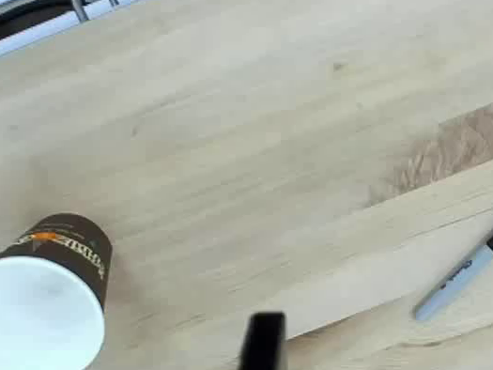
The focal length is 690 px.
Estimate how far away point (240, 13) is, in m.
0.46
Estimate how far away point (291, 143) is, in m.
0.51
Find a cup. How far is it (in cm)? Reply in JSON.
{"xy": [25, 308], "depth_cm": 42.4}
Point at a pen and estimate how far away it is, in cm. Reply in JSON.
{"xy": [476, 261], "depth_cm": 55.7}
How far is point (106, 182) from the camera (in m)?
0.50
